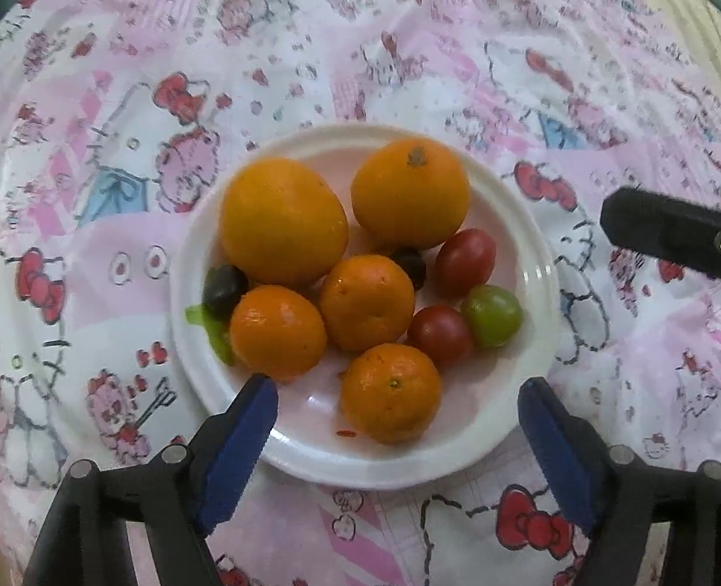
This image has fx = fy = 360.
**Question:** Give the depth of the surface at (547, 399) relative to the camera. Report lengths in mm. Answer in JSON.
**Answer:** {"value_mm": 93}

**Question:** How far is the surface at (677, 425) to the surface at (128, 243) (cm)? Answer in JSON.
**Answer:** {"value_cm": 35.7}

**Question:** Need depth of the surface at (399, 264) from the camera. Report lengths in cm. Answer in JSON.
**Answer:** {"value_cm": 18.1}

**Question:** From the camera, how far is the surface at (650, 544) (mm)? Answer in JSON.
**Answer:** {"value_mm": 125}

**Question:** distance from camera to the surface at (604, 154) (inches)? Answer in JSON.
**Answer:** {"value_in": 9.2}

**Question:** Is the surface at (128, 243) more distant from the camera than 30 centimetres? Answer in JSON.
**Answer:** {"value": false}

